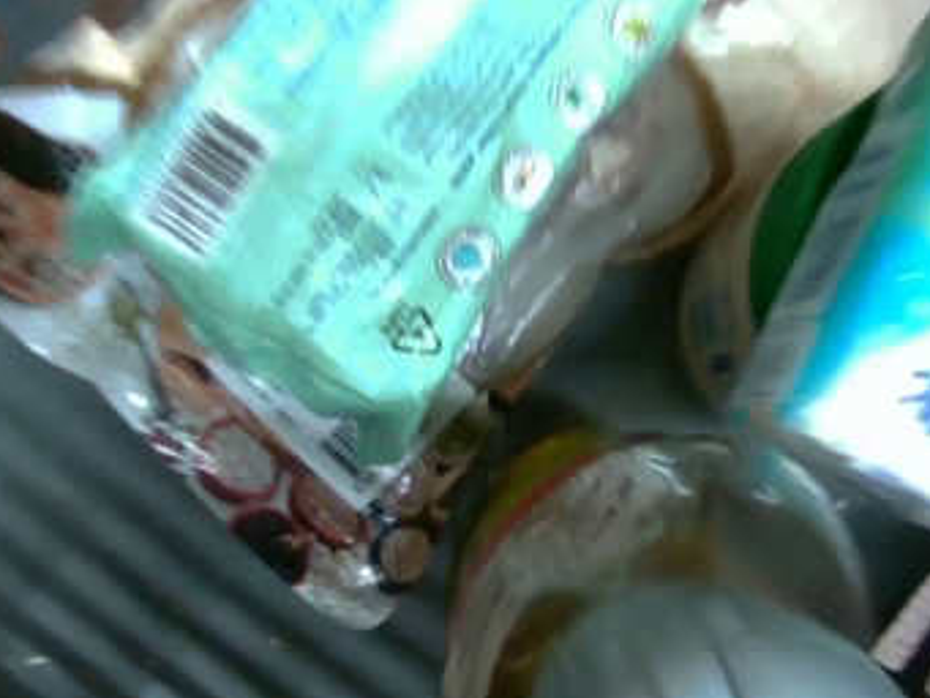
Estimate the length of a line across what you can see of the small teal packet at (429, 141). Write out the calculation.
Actual span ≈ 6.5 cm
Edge pixels: (243, 18), (539, 213)
Apparent span = sqrt((539 - 243)^2 + (213 - 18)^2) = 354 px
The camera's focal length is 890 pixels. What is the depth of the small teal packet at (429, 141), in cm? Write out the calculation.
Depth = focal length * actual span / apparent span = 890 * 6.5 / 354 = 16.3 cm
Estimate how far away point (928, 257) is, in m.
0.116
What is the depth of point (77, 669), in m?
0.225
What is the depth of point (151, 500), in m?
0.225
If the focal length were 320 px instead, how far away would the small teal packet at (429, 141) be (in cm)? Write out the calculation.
Depth = focal length * actual span / apparent span = 320 * 6.5 / 354 = 5.9 cm
